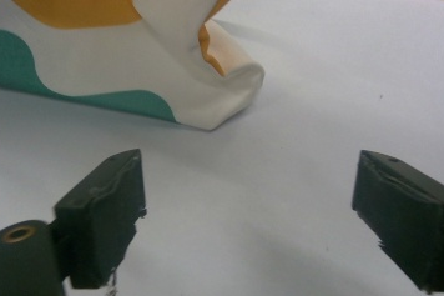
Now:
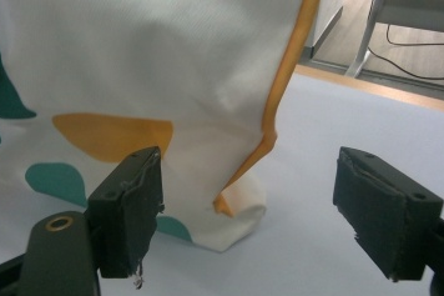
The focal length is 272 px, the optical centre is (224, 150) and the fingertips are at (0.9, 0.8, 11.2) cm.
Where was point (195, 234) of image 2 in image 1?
[177, 110]
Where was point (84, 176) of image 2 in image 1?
[32, 48]
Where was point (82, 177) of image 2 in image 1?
[31, 50]
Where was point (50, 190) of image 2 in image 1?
out of view
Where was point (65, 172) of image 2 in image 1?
[6, 44]
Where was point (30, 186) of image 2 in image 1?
out of view
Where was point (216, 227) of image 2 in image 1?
[202, 101]
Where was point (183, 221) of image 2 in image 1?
[163, 95]
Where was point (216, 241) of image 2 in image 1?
[203, 118]
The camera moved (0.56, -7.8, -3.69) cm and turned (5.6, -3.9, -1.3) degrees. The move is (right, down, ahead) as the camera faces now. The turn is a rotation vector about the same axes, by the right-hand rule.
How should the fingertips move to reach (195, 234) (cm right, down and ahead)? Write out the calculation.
Match in image 1: (177, 110)
Lens distortion: small
Without the rotation = (177, 110) rotated by (-5.6, 3.9, 1.3) degrees = (197, 136)
Parallax in y = 136 - 234 = -98 px
Pixels from centre = 136 - 150 = -14 px
Depth = (focal length * move down - pixels from centre * move ahead) / parallax = (272 * (-7.8) - (-14) * (-3.69)) / (-98) = (-2121.6 - 51.66) / (-98) = -2173.26 / (-98) = 22.2 cm
Right of the camera = (x - centre x) * depth / focal length = (195 - 224) * 22.2 / 272 = -2.4 cm
Down from the camera = (y - centre y) * depth / focal length = (234 - 150) * 22.2 / 272 = 6.9 cm
From the fingertips = (right, down, depth) - fingertips = (-2.4, 6.9, 22.2) - (0.9, 0.8, 11.2) = (-3.3, 6.1, 11.0) cm
Between the fingers? no
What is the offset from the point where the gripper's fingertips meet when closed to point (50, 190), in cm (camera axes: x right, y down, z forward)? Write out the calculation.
Match in image 1: out of view, so can't triangulate
Depth by eye ≈ 24.6 cm
Right of the camera ≈ -15.9 cm
Down from the camera ≈ 3.6 cm
From the fingertips = (right, down, depth) - fingertips = (-15.9, 3.6, 24.6) - (0.9, 0.8, 11.2) = (-16.8, 2.8, 13.4) cm
Between the fingers? no
